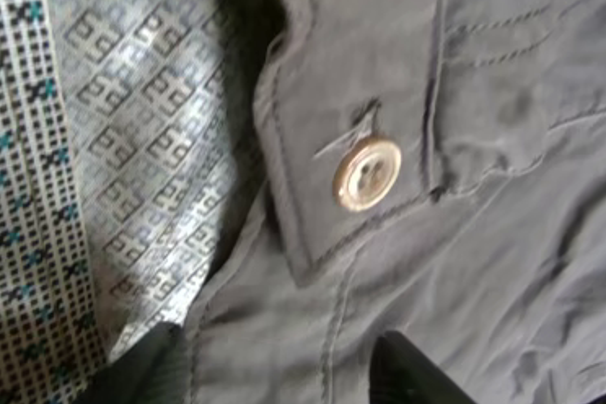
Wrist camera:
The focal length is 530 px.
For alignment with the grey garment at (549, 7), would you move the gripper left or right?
right

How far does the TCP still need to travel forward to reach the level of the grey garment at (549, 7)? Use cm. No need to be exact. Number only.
5

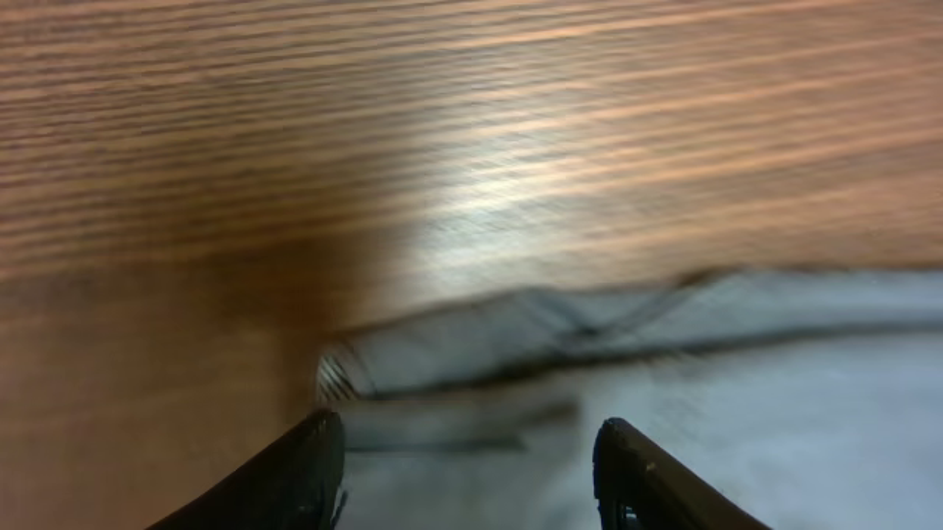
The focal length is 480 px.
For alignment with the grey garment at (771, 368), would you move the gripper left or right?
right

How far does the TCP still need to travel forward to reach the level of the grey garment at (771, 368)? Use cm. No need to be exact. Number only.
5

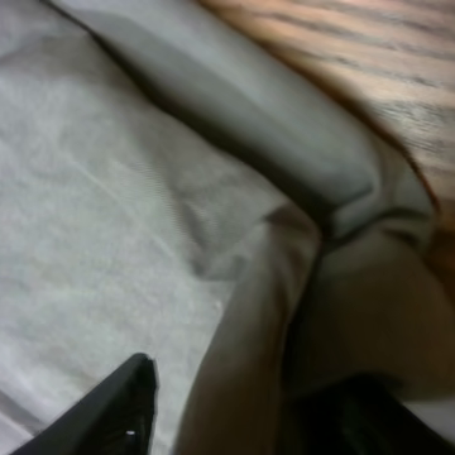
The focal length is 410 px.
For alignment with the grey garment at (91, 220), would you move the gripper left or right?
left

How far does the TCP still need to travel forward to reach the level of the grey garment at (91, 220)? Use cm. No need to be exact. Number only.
5

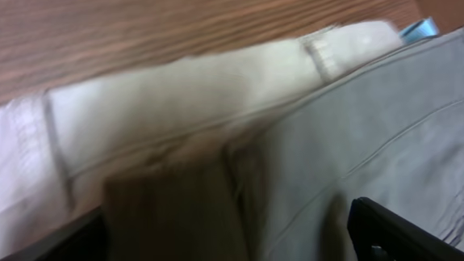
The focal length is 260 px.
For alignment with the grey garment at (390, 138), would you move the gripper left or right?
right

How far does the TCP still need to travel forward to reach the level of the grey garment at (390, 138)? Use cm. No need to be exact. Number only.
4

